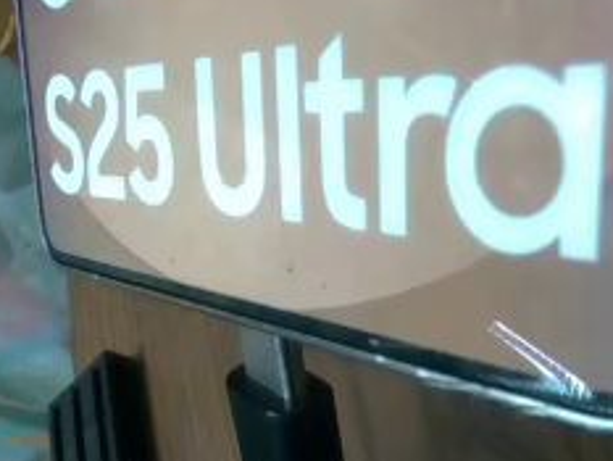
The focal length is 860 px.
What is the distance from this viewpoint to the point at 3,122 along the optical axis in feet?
2.60

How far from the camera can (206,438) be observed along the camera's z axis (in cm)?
40.8

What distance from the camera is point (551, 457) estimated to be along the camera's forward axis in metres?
0.28

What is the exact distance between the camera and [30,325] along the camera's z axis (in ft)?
3.24

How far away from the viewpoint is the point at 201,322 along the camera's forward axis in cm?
44.9

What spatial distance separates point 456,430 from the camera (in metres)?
0.31

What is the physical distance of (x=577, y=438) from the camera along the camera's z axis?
0.27m

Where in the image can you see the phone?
[359,85]
